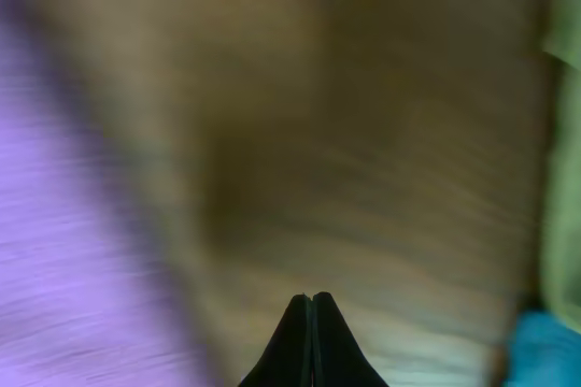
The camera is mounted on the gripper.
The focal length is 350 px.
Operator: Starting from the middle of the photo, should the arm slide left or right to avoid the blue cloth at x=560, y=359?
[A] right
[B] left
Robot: B
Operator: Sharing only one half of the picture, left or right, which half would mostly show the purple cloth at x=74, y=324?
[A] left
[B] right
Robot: A
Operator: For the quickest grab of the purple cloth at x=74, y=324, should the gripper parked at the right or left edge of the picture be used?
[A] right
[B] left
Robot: B
